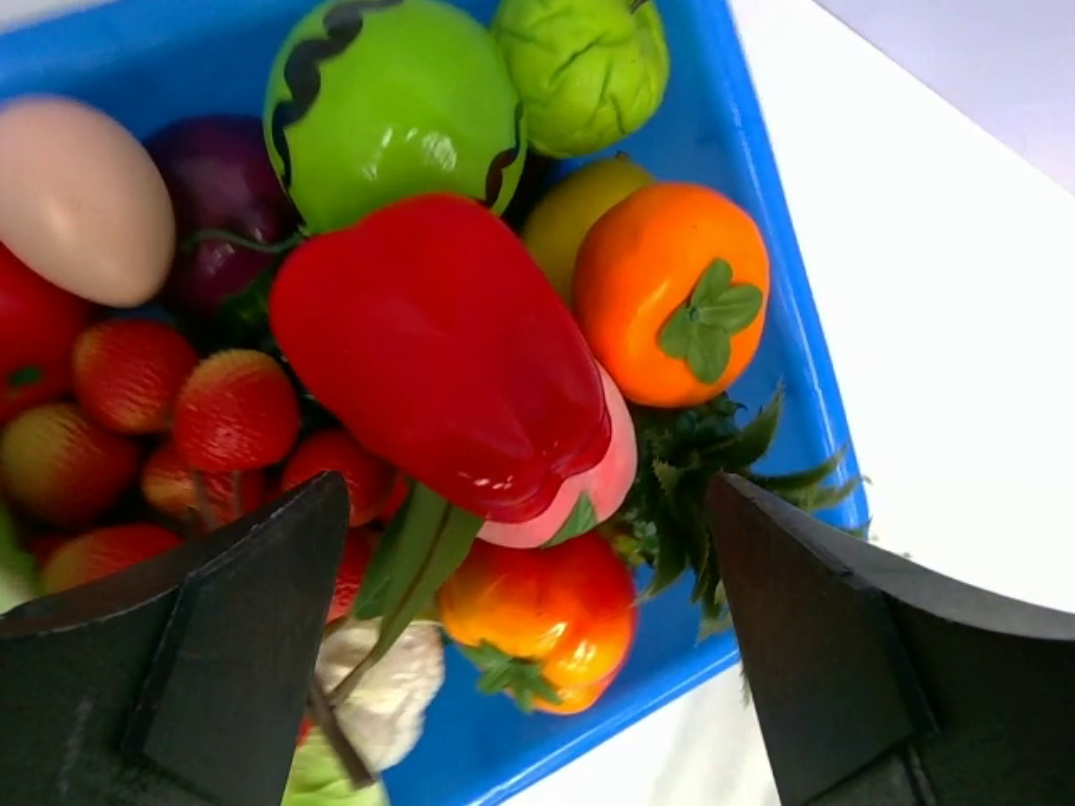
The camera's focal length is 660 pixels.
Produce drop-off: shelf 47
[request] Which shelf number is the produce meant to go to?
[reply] It should go to shelf 47.
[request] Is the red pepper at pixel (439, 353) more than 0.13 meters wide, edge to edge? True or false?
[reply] false
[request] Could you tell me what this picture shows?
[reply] It shows a blue container full of colourful fruits and vegetables that look artificial, on a white surface, with dark gripper fingers reaching in from the lower corners.
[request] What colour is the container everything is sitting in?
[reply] The container is blue.
